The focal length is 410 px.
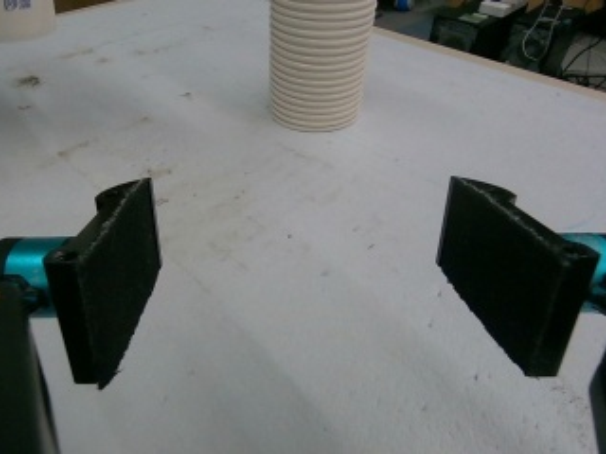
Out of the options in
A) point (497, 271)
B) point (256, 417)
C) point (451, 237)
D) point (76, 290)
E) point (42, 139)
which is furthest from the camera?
point (42, 139)

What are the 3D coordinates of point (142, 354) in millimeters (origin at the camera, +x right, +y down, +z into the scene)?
(-69, 55, 171)

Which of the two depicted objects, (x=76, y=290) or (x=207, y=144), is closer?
(x=76, y=290)

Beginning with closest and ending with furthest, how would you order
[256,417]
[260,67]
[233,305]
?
[256,417] → [233,305] → [260,67]

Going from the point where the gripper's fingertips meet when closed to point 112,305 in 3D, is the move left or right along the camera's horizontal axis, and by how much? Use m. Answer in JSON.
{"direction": "left", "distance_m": 0.038}

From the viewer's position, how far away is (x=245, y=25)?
1.596 ft

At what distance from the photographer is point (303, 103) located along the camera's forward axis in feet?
0.978

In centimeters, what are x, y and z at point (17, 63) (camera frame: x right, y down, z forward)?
(-28.7, -16.5, 38.7)

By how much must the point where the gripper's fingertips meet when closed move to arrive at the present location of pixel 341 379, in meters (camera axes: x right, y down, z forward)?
(0.017, 0.054, 0.057)

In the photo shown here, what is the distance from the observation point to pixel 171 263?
0.689ft

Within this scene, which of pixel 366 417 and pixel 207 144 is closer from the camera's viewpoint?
pixel 366 417

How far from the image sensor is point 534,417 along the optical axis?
0.164 m

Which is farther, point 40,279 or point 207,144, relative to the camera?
point 207,144

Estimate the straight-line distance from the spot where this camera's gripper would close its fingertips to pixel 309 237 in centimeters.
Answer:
11.7

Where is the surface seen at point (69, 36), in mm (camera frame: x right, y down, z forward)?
(-267, -218, 445)

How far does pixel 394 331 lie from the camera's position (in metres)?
0.188

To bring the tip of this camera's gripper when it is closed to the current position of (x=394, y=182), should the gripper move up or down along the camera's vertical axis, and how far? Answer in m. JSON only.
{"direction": "up", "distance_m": 0.037}

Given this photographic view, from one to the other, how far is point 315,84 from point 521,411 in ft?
0.737

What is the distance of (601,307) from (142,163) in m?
0.259

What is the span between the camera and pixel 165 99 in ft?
1.127

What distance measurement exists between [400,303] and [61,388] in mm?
153

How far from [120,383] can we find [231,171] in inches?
5.99

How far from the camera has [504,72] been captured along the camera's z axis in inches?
15.88

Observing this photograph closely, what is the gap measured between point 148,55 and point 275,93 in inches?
7.41

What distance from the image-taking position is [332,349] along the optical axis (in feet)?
0.590

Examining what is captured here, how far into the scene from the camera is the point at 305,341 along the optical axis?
18.2cm

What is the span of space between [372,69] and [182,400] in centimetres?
34.7
